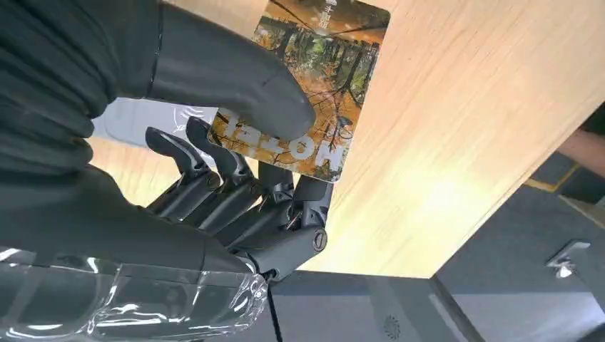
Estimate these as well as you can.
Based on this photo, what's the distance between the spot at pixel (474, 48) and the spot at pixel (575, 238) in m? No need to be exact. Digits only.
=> 3.3
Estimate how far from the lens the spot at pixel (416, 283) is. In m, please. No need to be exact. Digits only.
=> 1.4
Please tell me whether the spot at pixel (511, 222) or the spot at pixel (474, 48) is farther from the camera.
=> spot at pixel (511, 222)
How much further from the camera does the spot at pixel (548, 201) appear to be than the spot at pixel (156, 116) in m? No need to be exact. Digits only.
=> 1.9
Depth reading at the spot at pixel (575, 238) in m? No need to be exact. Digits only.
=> 2.6
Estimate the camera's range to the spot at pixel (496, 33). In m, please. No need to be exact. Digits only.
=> 0.3
